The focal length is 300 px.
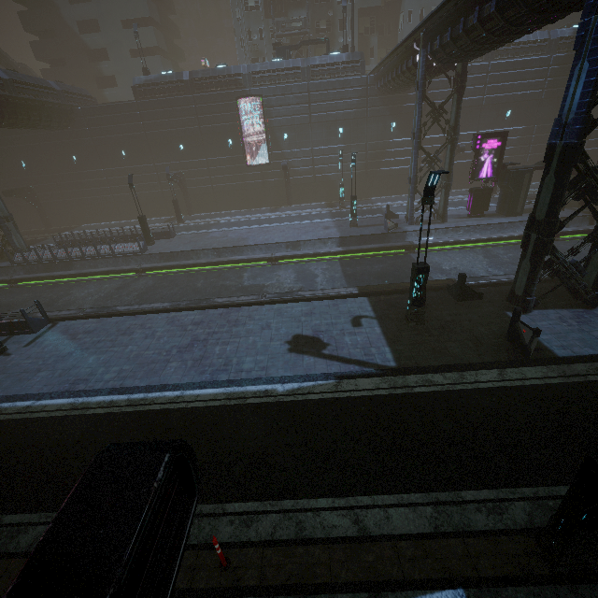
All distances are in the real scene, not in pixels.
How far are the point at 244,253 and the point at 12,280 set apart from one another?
17618mm

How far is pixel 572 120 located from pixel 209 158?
32.5m

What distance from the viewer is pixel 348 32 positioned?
3950 centimetres

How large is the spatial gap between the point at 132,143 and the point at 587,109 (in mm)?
38168

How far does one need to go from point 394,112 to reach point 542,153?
57.5 feet

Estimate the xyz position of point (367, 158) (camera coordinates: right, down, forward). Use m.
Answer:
(7.74, -15.84, 33.69)

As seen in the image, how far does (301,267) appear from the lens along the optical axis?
2105 centimetres

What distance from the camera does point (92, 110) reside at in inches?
1240

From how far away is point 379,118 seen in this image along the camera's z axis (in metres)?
32.0

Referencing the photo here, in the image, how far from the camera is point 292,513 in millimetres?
6219

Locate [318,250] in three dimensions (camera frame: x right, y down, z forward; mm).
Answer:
(1387, -3485, 21656)

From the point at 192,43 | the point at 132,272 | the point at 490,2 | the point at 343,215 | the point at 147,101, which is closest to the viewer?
the point at 490,2

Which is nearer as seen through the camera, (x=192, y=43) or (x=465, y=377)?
(x=465, y=377)

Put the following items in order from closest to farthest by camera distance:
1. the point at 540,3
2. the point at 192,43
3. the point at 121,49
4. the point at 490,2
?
1. the point at 540,3
2. the point at 490,2
3. the point at 121,49
4. the point at 192,43

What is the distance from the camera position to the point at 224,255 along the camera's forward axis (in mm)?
23328

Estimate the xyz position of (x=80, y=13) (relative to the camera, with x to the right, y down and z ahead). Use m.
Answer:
(-28.18, -36.87, 38.62)

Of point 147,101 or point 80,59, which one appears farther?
point 80,59

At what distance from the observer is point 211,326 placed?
13062mm

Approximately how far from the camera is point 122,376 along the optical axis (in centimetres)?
1063

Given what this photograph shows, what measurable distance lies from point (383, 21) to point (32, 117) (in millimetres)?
45464

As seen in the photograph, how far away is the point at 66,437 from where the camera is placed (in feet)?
27.8

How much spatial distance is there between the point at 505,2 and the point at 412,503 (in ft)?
56.7

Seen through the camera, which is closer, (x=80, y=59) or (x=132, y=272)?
(x=132, y=272)
